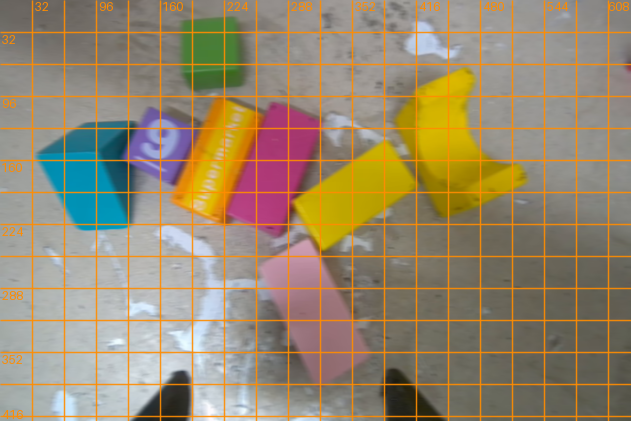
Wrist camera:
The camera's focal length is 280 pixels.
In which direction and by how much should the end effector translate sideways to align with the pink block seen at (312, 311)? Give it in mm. right by 14
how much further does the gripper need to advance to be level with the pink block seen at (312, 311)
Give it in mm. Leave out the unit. 41
